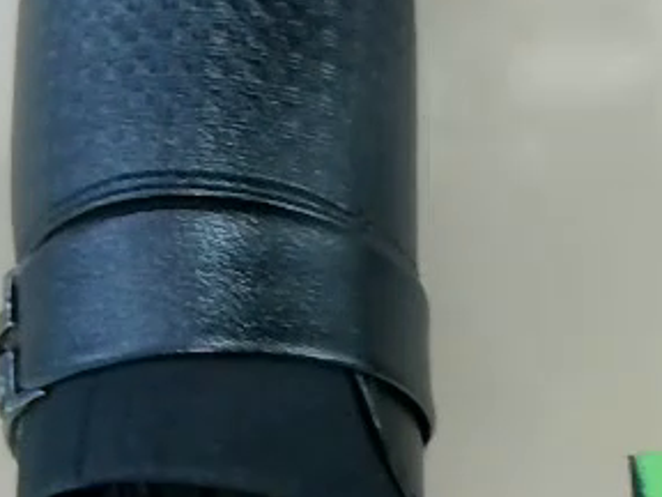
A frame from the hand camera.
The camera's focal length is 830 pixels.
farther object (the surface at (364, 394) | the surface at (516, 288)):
The surface at (516, 288)
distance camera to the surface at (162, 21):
13 centimeters
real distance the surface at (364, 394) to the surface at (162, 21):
7 centimeters
